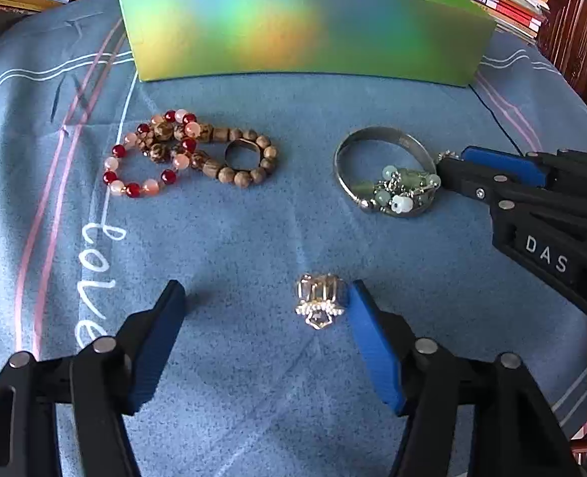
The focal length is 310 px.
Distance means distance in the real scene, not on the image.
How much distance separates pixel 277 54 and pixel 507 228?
17.4 centimetres

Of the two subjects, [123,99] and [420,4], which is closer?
[420,4]

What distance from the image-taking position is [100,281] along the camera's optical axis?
12.0 centimetres

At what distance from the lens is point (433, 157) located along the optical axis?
176 millimetres

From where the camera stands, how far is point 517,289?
0.139 meters

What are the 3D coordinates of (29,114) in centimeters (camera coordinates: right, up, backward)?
(-20.4, 9.1, -16.0)

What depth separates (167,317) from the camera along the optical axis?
97mm

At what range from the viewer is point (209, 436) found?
0.098 meters

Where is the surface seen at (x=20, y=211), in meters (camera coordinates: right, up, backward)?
(-0.155, 0.010, -0.126)

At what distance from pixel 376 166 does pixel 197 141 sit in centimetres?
10.1

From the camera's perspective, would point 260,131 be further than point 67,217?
Yes

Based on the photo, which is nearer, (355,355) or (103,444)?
(103,444)

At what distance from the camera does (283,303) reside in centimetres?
12.7

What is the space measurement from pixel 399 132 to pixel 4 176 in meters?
0.258

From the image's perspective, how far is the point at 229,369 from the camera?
11.2cm

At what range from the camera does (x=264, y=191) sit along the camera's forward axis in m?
0.151

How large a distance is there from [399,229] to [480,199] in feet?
0.149

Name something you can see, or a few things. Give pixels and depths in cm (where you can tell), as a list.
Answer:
- green iridescent box [304,32]: 16.7 cm
- dark wooden cabinet [585,32]
- small gold crystal charm [319,300]: 11.8 cm
